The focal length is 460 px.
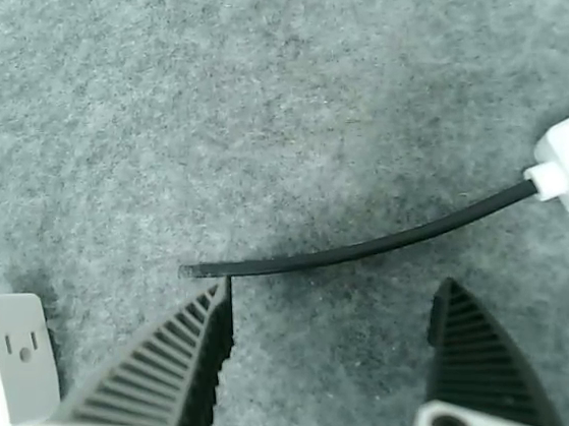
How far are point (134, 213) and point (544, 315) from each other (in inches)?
5.49

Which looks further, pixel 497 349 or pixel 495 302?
pixel 495 302

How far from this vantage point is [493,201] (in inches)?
5.72

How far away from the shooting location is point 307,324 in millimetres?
151

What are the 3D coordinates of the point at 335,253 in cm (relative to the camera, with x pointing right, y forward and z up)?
(1.7, 15.2, -1.3)

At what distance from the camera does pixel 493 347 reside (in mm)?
95

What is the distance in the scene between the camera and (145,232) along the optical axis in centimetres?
16.9

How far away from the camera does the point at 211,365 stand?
101mm

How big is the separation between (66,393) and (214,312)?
9.0cm

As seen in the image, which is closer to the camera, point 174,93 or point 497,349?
point 497,349

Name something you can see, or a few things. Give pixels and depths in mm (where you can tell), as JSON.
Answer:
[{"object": "black cord", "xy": [361, 253]}, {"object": "outlet socket", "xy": [25, 355], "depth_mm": 153}]

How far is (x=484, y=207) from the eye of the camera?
14.5 cm

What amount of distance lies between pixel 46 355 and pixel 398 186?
0.134 metres

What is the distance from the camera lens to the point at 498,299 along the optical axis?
143 mm

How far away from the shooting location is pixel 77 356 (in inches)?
6.44

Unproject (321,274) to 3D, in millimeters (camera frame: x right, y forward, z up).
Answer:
(12, 153, -20)

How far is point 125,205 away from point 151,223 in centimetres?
1.3

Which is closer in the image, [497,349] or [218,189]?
[497,349]
